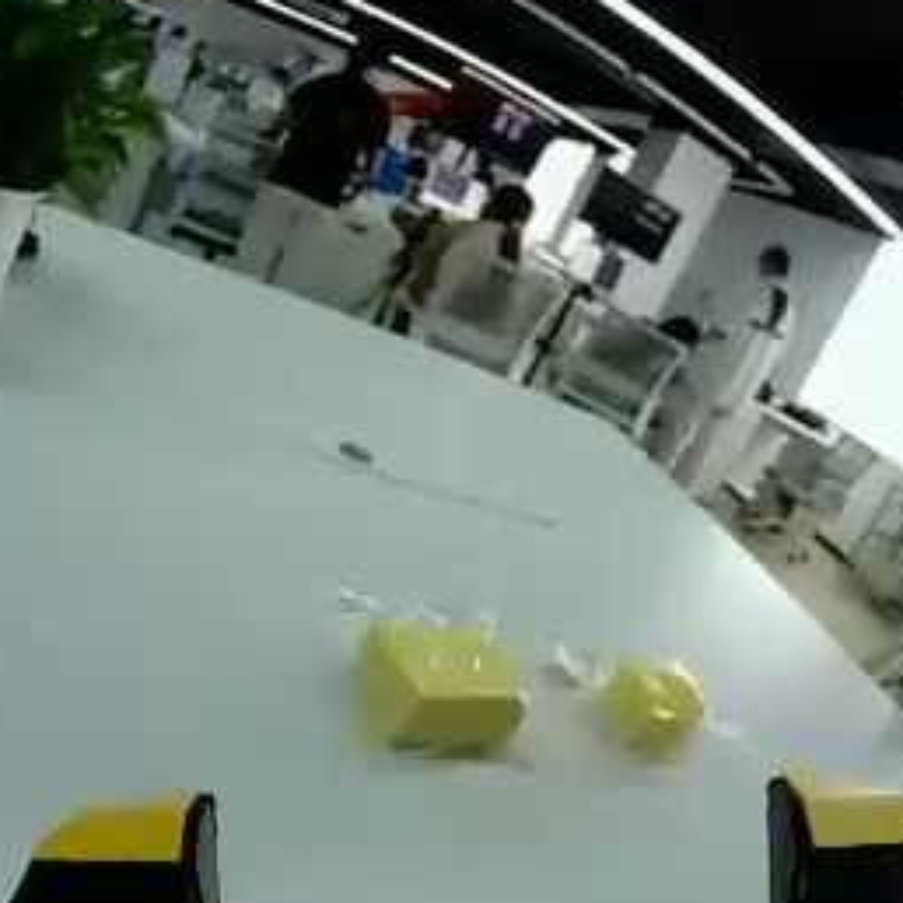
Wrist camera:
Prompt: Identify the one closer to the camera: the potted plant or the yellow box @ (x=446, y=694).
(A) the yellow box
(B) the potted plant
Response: (A) the yellow box

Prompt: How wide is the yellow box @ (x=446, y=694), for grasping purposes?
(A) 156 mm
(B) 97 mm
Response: (B) 97 mm

